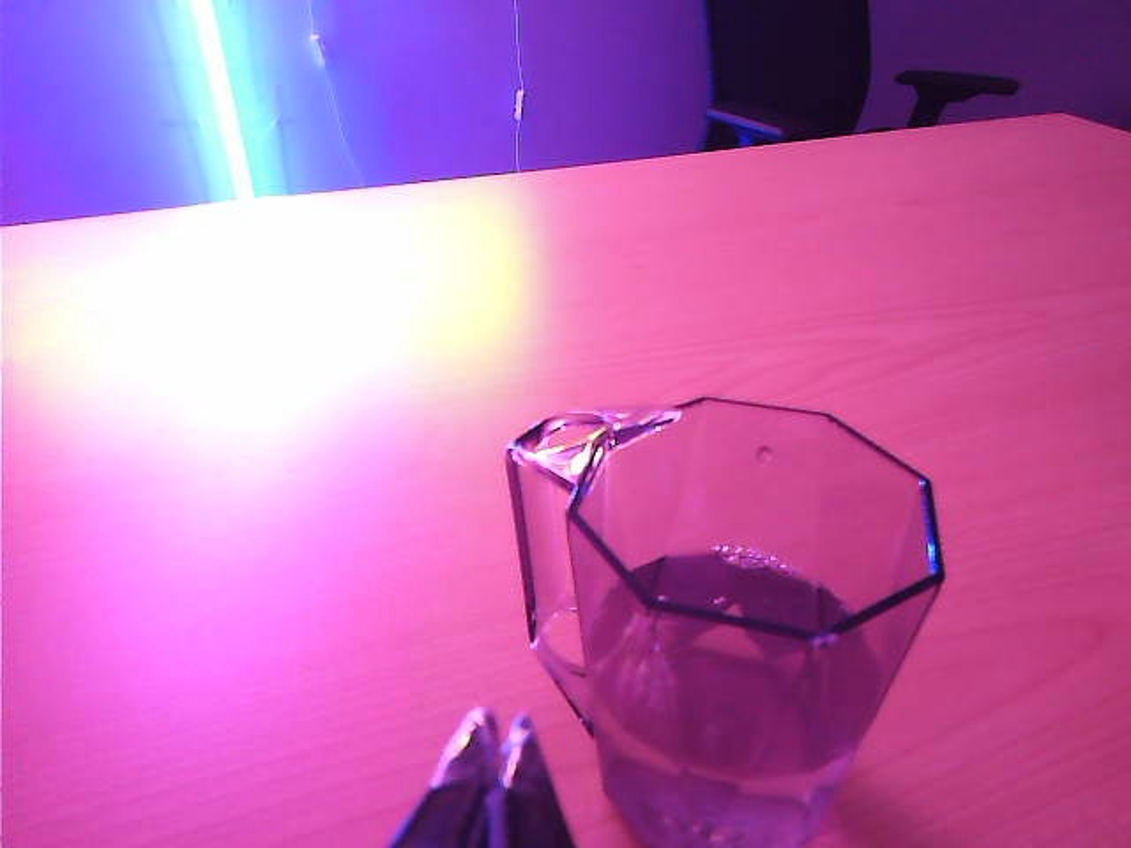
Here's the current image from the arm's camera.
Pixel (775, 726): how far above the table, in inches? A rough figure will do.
Its height is 3 inches.
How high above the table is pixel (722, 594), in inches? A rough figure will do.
It's 2 inches up.
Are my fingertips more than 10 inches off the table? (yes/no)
no
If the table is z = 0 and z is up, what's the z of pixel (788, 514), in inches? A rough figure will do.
Its height is 3 inches.
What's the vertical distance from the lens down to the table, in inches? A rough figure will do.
It's 8 inches up.
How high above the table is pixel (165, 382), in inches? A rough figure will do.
Its height is 0 inches.
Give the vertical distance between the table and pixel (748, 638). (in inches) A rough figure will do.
Its height is 4 inches.
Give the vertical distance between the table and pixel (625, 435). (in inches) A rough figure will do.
It's 4 inches up.
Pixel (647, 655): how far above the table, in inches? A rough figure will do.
It's 3 inches up.
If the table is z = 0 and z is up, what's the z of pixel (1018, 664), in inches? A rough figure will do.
It's 0 inches up.
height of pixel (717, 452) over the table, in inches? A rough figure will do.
Its height is 3 inches.
